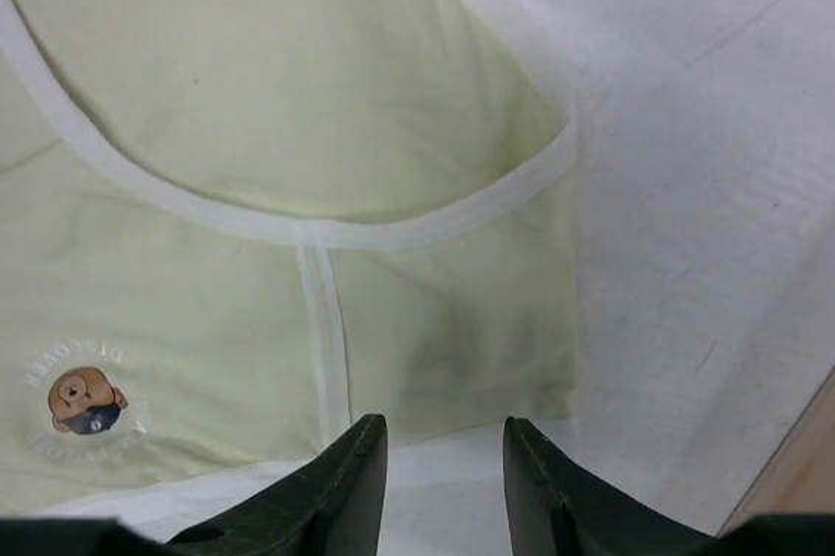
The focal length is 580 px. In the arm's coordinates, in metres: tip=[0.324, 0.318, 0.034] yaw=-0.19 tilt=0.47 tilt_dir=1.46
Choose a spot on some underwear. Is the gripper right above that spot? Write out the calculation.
Underwear: pixel (276, 219)
Where the gripper would land: (439, 372)
Error right in the picture: about -0.044 m
Error up in the picture: about 0.044 m
Picture right, in the arm's axes = (cos(yaw), sin(yaw)) = (cos(-0.19), sin(-0.19)) = (0.982, -0.189)
Picture up, in the arm's axes = (-sin(yaw), cos(yaw)) = (0.189, 0.982)
Move = error right * picture right + error up * picture up = -0.044 * (0.982, -0.189) + 0.044 * (0.189, 0.982) = (-0.035, 0.052) m
Target = tip + move = (0.324, 0.318) + (-0.035, 0.052) = (0.289, 0.370) m
Distance to move = sqrt((-0.035)^2 + 0.052^2) = 0.063 m
Lined up (within 0.02 m)? 0.063 >= 0.02, so no
